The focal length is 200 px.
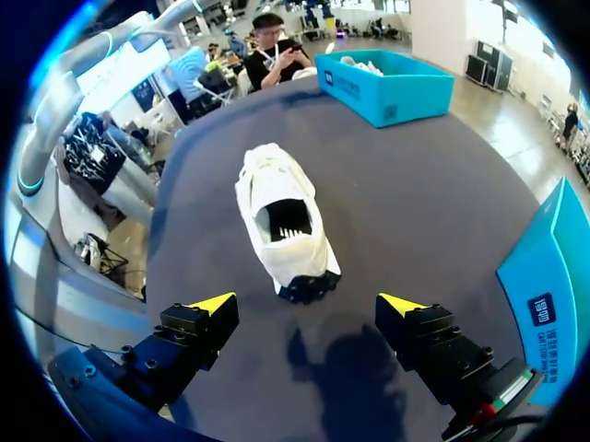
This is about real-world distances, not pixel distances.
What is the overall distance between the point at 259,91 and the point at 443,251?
91.0 centimetres

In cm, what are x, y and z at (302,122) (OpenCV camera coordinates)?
(-1.3, -28.2, 47.6)

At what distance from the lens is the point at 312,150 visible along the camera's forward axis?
0.41m

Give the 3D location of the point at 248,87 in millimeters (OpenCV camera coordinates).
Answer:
(-833, -1959, 2117)

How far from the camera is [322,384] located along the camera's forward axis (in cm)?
19.0

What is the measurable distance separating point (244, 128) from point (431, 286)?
0.62 m

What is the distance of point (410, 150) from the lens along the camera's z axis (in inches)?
14.17

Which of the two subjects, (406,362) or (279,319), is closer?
(406,362)

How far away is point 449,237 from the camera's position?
25.5 centimetres

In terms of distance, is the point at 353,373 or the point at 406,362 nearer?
the point at 406,362

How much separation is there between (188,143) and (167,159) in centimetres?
10.6

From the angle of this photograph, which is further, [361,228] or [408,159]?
[408,159]

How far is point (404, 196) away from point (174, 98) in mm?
3624

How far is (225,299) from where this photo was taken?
10.0 cm

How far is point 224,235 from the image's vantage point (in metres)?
0.33

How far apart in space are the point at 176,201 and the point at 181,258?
0.18m

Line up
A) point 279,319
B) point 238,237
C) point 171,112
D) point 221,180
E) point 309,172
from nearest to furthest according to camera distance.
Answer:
point 279,319 → point 238,237 → point 309,172 → point 221,180 → point 171,112

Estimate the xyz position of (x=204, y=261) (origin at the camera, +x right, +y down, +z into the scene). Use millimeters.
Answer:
(-189, 65, 314)

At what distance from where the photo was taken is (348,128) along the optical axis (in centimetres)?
42.9

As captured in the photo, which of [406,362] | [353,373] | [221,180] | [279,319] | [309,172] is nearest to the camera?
[406,362]

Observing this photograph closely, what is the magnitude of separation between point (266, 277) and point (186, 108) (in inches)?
141.24

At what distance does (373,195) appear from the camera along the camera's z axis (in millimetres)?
320

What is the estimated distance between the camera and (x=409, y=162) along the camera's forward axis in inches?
13.53
